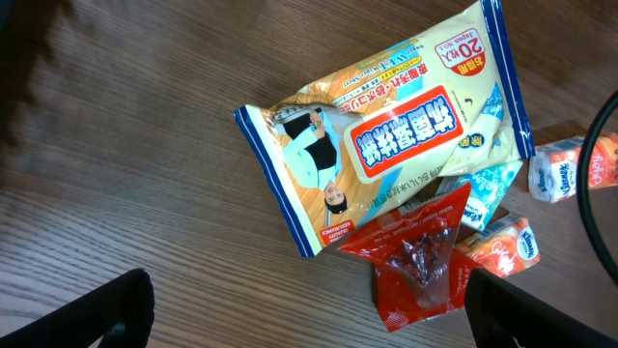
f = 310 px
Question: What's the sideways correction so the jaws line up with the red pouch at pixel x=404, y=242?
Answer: 7.3 centimeters to the right.

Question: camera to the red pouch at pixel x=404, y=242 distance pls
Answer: That's 23.9 centimeters.

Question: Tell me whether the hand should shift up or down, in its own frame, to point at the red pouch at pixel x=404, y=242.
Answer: It's down in the gripper's frame.

